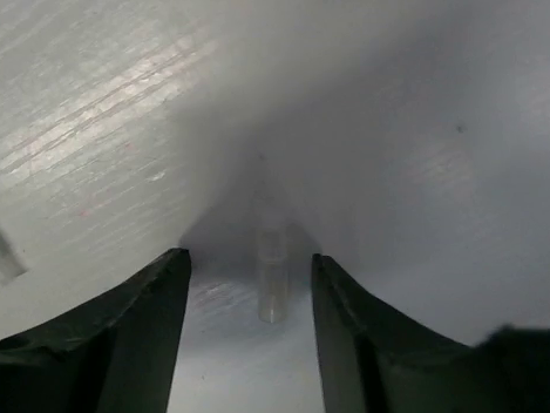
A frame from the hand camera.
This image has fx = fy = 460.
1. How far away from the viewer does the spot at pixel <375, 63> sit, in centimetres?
13.2 centimetres
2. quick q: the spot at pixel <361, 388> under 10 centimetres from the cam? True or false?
True
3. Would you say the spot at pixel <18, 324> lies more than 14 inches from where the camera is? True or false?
False
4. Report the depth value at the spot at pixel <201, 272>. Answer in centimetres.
15.3 centimetres
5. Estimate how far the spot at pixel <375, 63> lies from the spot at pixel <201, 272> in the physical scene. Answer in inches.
3.3 inches
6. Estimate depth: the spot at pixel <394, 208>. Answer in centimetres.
14.7 centimetres
